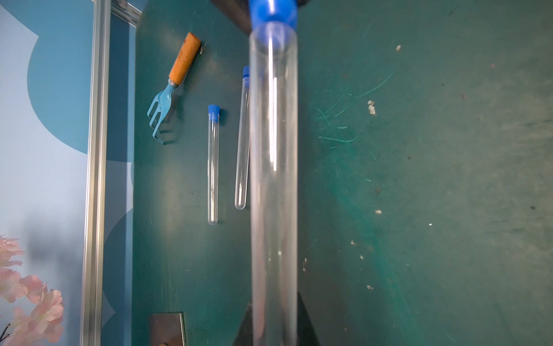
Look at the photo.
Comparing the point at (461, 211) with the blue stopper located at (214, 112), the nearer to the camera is the point at (461, 211).
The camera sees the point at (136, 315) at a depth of 433 millimetres.
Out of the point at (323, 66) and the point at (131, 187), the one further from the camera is the point at (131, 187).
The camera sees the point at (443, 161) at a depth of 127 millimetres.
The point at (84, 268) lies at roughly 412 millimetres from the camera.
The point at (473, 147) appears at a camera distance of 119 millimetres.
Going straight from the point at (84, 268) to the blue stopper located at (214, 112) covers 433 millimetres.
